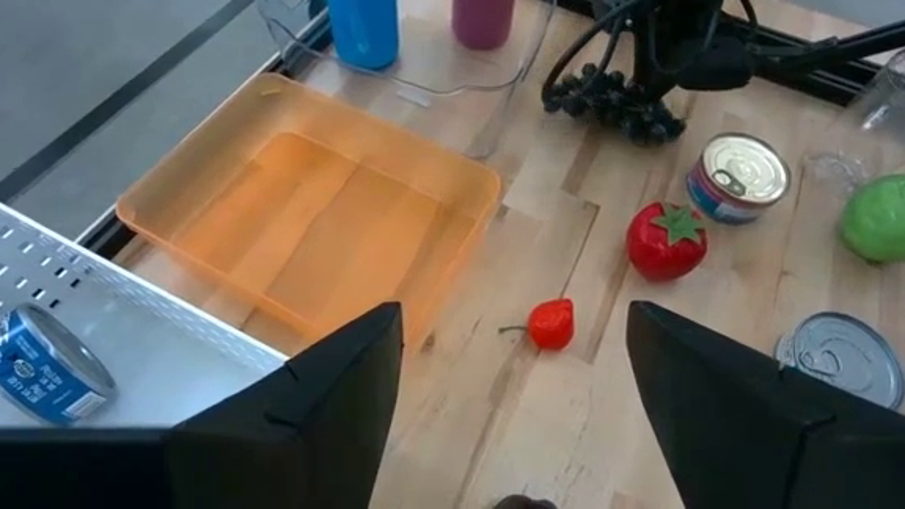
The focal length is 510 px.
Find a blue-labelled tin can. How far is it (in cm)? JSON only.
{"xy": [30, 357], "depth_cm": 30.4}
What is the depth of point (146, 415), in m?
0.363
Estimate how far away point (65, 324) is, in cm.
39.0
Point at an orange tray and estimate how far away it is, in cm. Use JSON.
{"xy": [316, 208], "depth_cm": 47.5}
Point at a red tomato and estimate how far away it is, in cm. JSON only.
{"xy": [665, 239], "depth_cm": 41.5}
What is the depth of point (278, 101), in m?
0.493
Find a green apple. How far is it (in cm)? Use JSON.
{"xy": [899, 220], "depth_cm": 44.0}
